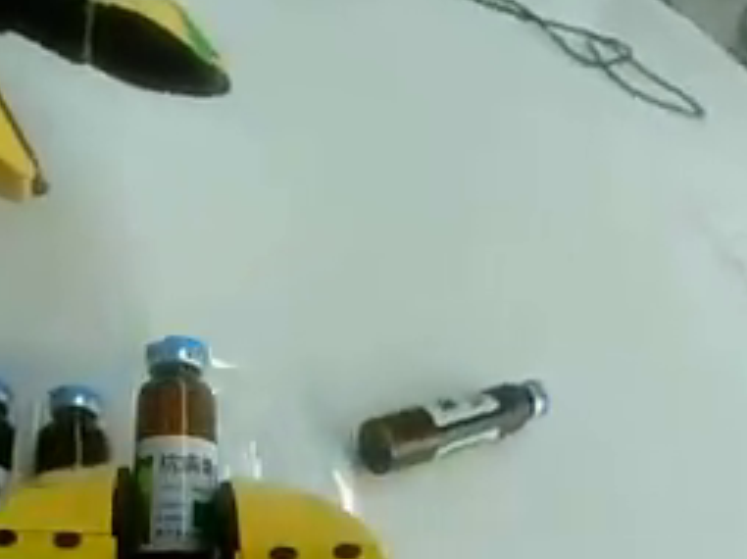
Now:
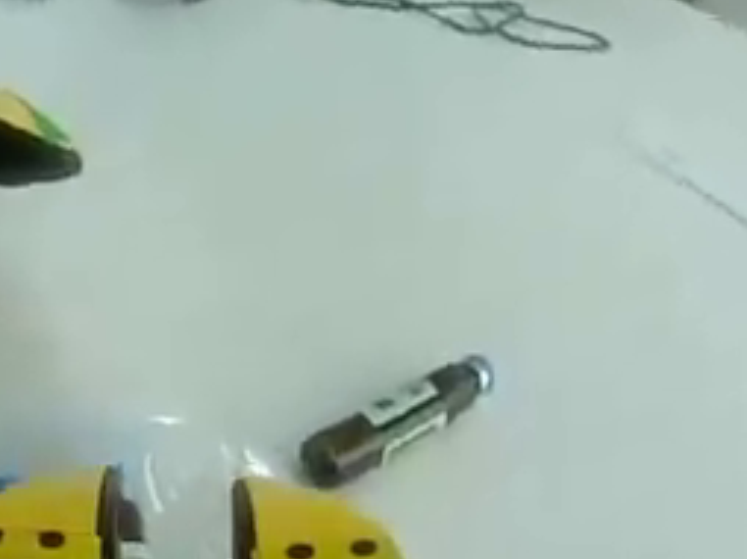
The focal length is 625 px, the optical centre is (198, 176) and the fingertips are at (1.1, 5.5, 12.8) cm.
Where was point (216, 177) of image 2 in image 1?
[321, 133]
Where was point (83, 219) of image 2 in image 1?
[184, 141]
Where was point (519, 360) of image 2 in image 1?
[568, 398]
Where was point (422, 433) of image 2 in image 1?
[474, 443]
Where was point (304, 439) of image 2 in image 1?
[365, 419]
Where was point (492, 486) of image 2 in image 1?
[522, 513]
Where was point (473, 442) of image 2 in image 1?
[516, 464]
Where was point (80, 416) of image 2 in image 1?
[151, 342]
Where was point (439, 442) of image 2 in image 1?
[488, 455]
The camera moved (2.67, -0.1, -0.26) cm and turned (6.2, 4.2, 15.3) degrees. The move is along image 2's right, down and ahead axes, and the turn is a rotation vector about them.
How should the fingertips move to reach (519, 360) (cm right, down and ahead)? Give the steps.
Match in image 1: (568, 398)
Lens distortion: too large to triangulate
Depth ≈ 19.9 cm
Right of the camera ≈ 11.7 cm
Down from the camera ≈ 6.7 cm
From the fingertips = (right, down, depth) - fingertips = (11.7, 6.7, 19.9) - (1.1, 5.5, 12.8) = (10.6, 1.2, 7.1) cm
Is that point where the fingertips would close? no
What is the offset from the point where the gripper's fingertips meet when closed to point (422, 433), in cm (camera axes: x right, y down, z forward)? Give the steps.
Match in image 1: (474, 443)
Lens distortion: too large to triangulate
Depth ≈ 16.6 cm
Right of the camera ≈ 6.6 cm
Down from the camera ≈ 7.7 cm
From the fingertips = (right, down, depth) - fingertips = (6.6, 7.7, 16.6) - (1.1, 5.5, 12.8) = (5.5, 2.2, 3.8) cm
Is that point where the fingertips would close? no
